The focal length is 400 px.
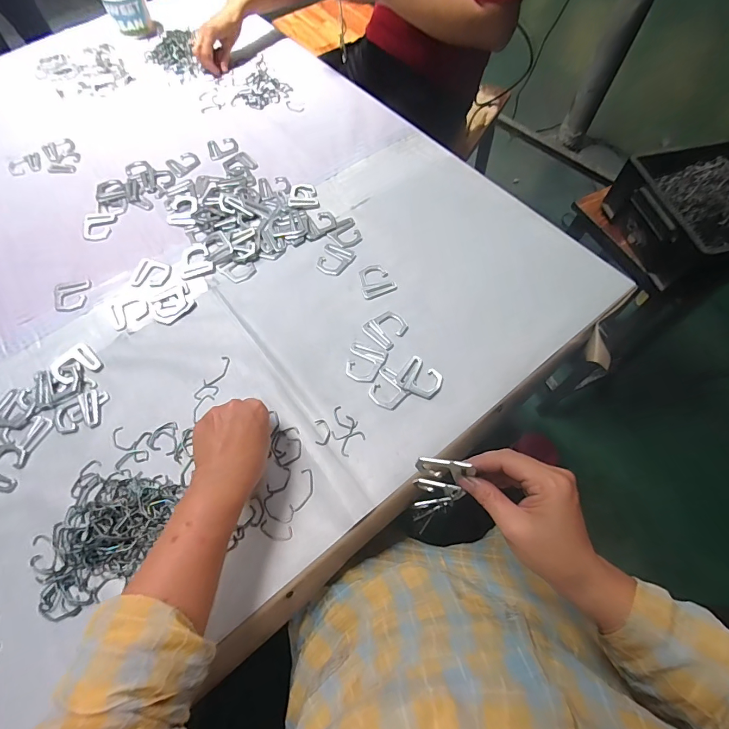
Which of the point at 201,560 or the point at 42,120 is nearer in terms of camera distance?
the point at 201,560

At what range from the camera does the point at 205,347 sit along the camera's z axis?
0.523 m

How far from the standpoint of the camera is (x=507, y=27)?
0.671 meters

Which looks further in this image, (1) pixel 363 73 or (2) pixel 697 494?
(2) pixel 697 494

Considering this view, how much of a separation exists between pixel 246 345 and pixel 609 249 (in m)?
0.746

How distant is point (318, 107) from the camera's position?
730 millimetres

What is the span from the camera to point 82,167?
27.06 inches

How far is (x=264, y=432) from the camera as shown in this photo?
1.300 ft

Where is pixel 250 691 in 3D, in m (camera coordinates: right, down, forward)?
(-0.255, 0.730, 0.887)

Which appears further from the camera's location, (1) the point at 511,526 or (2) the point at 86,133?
(2) the point at 86,133

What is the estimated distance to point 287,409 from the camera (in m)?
0.482

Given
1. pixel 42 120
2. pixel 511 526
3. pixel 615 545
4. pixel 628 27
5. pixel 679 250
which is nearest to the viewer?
pixel 511 526

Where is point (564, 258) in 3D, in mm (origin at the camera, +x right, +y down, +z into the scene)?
(286, -152, 567)

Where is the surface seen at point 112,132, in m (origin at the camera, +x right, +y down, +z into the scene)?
(-0.456, -0.419, 0.719)

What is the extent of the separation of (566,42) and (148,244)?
1.839 metres

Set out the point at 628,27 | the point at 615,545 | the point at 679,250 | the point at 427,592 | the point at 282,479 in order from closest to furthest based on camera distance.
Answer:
the point at 427,592, the point at 282,479, the point at 679,250, the point at 615,545, the point at 628,27

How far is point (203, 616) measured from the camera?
1.034 ft

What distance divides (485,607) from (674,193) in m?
0.779

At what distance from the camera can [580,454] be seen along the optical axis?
1223 millimetres

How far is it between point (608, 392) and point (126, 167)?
5.209 feet

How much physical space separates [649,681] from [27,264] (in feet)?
2.801

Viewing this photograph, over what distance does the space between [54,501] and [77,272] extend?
335 millimetres

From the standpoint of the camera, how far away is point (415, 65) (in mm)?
838
